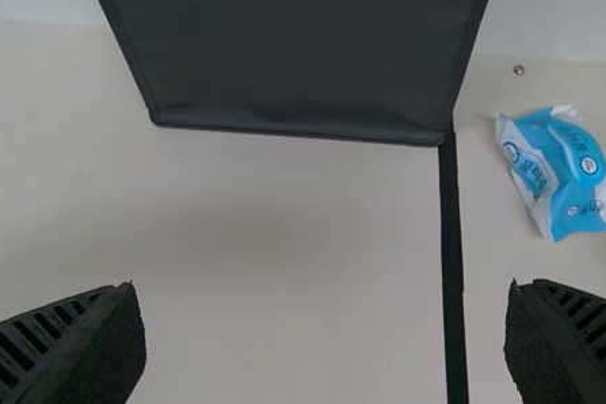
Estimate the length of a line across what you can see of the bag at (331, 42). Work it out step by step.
Actual size ≈ 29.4 cm
Opposite edges: (118, 42), (473, 42)
Size in pixels = 473 − 118 = 355 px
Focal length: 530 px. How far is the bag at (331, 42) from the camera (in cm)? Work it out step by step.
Distance from the camera = focal length × actual size ÷ size in pixels = 530 × 29.4 ÷ 355 = 43.9 cm
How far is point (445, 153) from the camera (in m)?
0.536
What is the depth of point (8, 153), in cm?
50.0
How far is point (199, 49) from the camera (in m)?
0.444
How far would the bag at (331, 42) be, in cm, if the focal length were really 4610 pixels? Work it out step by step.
Distance from the camera = focal length × actual size ÷ size in pixels = 4610 × 29.4 ÷ 355 = 381.8 cm
